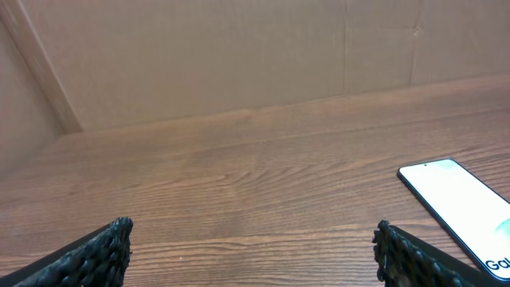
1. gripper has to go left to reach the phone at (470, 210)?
No
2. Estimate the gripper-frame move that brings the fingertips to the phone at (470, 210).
Right: 22.5 cm, down: 10.8 cm and forward: 14.0 cm
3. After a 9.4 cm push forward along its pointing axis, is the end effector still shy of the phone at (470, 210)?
Yes
